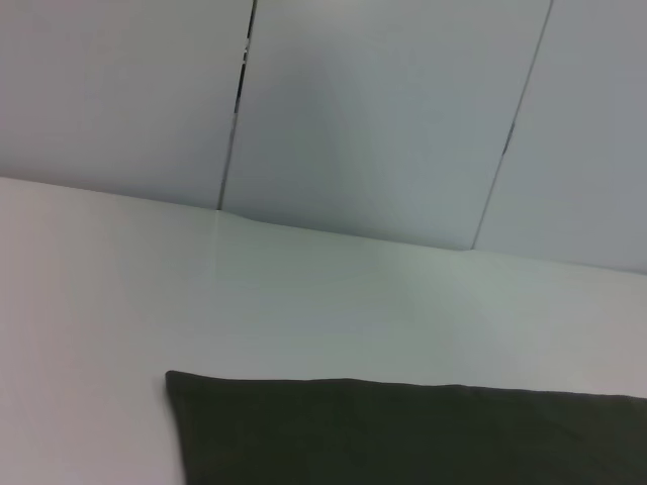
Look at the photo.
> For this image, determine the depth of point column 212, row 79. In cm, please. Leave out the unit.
76.1
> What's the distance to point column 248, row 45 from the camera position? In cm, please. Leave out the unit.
75.4
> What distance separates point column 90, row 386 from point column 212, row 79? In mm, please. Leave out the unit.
463
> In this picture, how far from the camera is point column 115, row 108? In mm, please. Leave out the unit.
753
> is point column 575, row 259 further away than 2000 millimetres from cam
no
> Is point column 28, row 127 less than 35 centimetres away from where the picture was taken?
no
